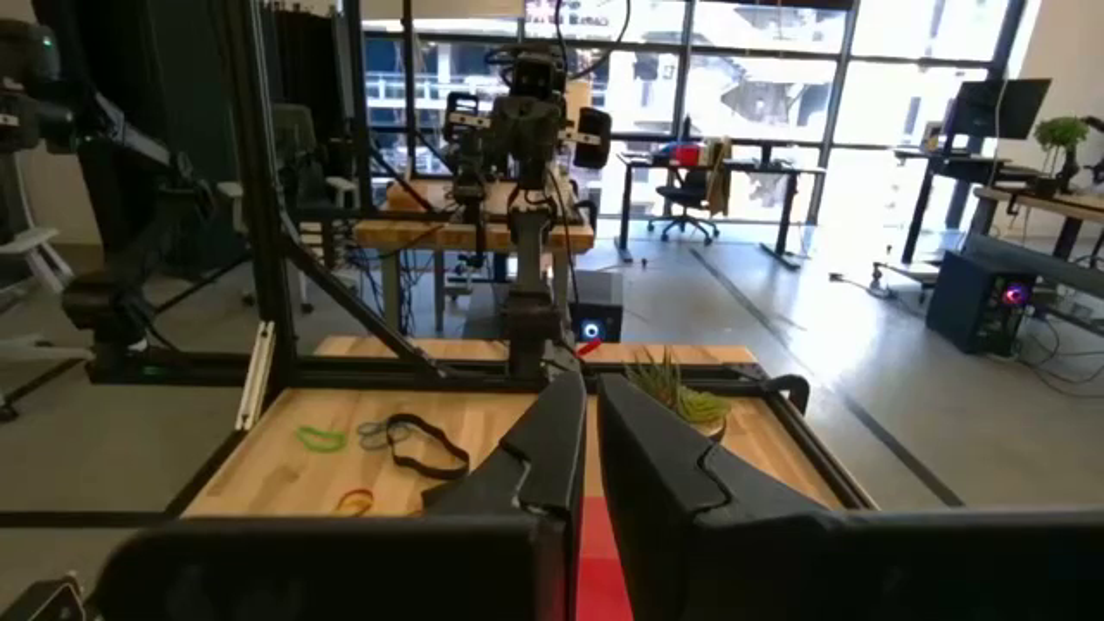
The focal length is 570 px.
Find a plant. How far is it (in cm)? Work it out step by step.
Position in the image: (699, 407)
Endpoints: (645, 361), (715, 423)
Span in the image = √((715 − 645)² + (423 − 361)²) = 94 px
Physical span ≈ 11.5 cm
Depth = focal length × physical span / span in the image = 570 × 11.5 / 94 = 69.7 cm
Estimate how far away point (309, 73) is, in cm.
345.2
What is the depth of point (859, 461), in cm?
211.3
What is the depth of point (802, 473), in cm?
68.8
